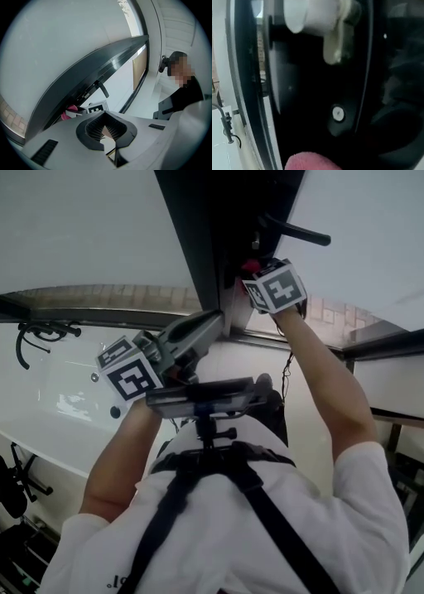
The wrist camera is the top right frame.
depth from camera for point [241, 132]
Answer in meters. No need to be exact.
~1.4 m
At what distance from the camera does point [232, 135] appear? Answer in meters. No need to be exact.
~0.6 m
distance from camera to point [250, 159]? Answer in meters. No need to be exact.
~0.9 m
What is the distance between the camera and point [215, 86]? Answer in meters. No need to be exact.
~1.4 m
